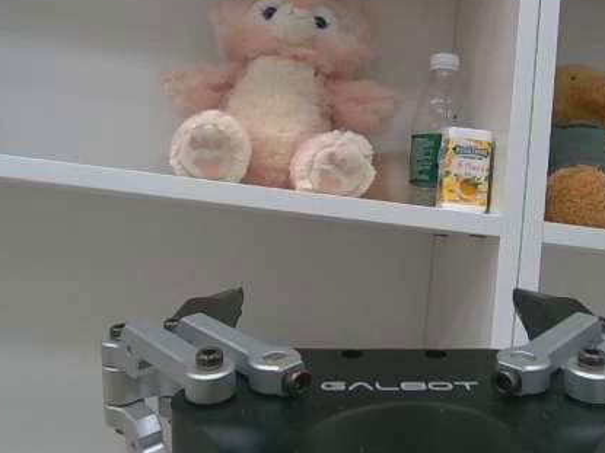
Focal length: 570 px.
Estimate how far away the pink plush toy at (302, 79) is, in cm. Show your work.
Real size ~ 20.8 cm
Edges: (196, 67), (391, 90)
Size in the image = sqrt((391 - 196)**2 + (90 - 67)**2) = 196 px
Depth = focal length * real size / size in the image = 570 * 20.8 / 196 = 60.5 cm
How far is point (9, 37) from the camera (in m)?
0.697
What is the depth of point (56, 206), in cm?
68.1
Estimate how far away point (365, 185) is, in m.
0.511
